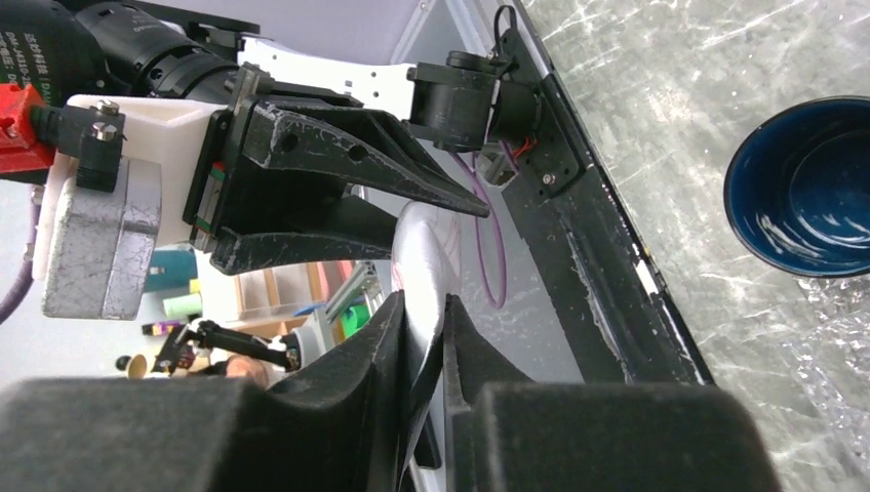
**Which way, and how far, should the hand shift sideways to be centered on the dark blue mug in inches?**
Right 9.2 inches.

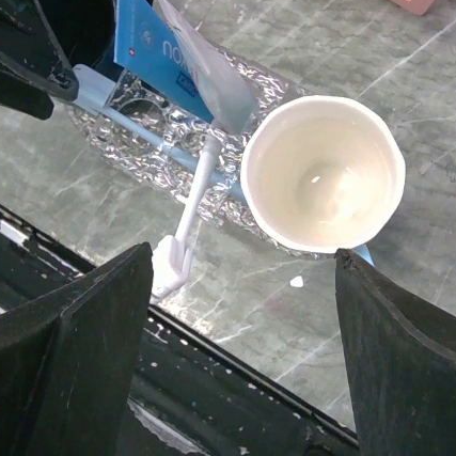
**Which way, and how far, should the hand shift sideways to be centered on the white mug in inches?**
Right 1.9 inches.

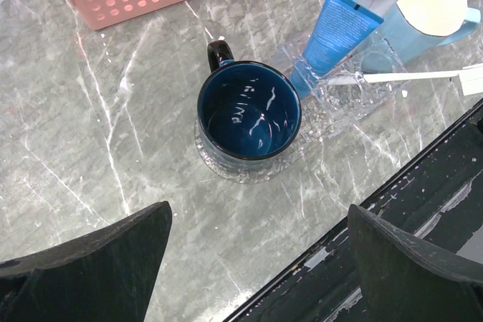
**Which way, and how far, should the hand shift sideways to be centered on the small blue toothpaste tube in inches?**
Right 2.5 inches.

